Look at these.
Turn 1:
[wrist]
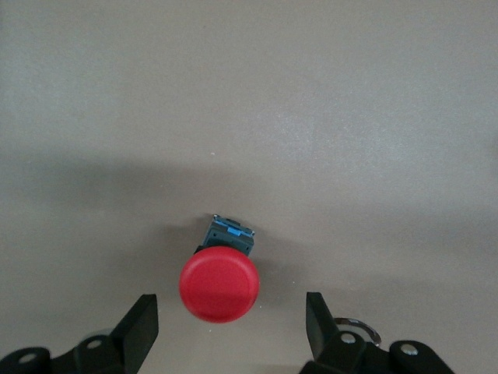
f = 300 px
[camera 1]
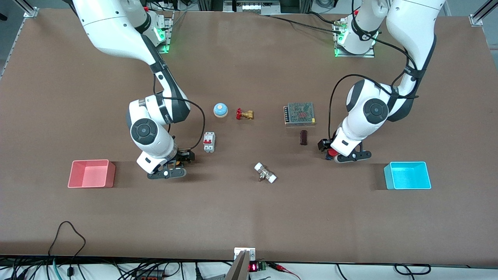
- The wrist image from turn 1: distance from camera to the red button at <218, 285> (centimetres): 15.9
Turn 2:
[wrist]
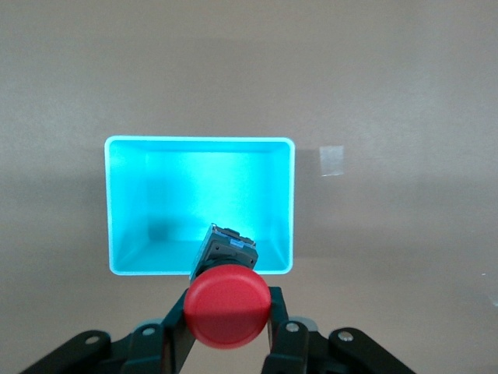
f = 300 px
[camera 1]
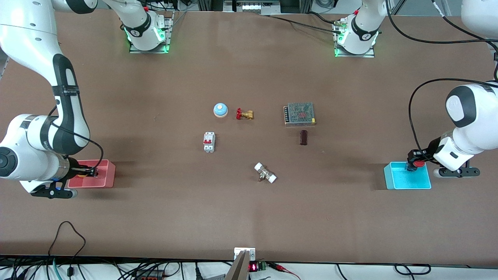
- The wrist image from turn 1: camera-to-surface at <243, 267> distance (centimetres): 15.9
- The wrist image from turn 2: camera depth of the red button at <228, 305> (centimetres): 13.2
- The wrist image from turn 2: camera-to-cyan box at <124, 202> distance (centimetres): 25.7
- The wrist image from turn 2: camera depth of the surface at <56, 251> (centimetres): 30.4
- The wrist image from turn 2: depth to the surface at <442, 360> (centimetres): 33.7
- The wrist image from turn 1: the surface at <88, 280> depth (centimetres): 21.6
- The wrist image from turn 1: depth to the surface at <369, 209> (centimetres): 21.9
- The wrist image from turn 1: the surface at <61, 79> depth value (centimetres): 19.5
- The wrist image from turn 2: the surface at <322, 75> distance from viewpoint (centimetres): 29.3
